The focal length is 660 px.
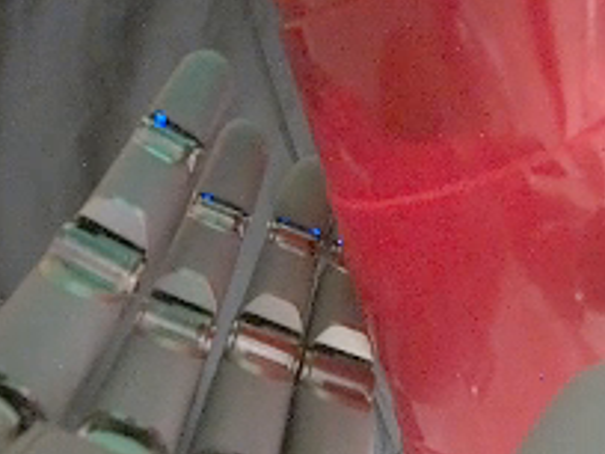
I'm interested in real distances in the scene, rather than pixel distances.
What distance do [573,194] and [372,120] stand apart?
32 mm

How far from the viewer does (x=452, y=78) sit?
97 mm

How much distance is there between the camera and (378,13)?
0.10 m

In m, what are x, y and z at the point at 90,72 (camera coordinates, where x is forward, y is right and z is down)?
(0.733, -0.228, -0.150)

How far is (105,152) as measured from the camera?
29.57 inches

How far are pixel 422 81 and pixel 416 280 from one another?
0.03 m

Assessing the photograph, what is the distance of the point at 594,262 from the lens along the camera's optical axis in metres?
0.10

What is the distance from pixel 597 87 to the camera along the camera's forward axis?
9.3cm

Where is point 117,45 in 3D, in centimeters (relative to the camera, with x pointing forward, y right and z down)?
(74.2, -20.1, -17.7)

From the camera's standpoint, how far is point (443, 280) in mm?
108

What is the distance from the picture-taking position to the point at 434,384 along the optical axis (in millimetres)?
115

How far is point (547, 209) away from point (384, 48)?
33 mm

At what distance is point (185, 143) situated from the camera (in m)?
0.13

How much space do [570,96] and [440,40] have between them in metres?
0.02

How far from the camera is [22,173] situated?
0.72 m

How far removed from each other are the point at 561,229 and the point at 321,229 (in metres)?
0.06

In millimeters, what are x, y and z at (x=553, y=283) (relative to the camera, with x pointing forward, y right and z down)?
(102, 39, 8)

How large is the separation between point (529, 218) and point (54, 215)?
708mm
